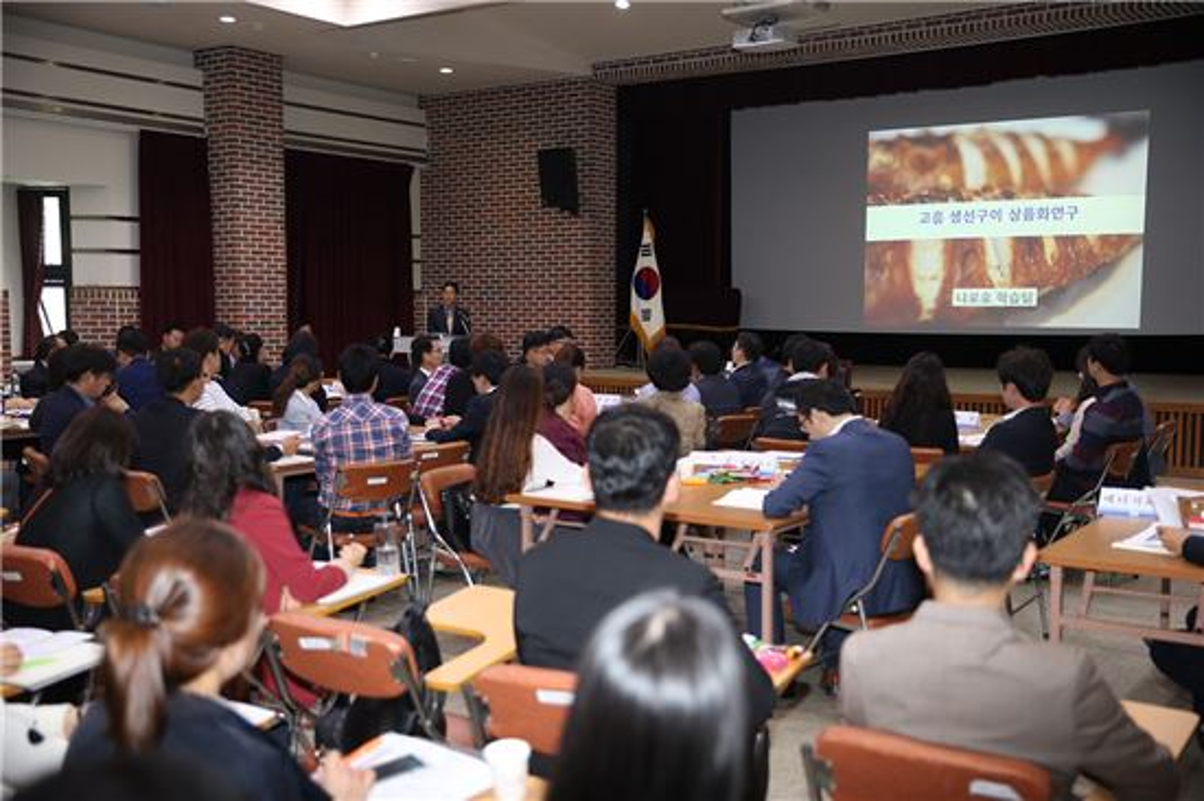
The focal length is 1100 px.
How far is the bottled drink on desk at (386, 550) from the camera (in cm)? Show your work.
Endpoints: (385, 519), (389, 574)
Actual size ≈ 20.1 cm
Apparent size = √((389 − 385)² + (574 − 519)²) = 55 px
Depth = focal length × actual size ÷ apparent size = 1100 × 20.1 ÷ 55 = 402.0 cm
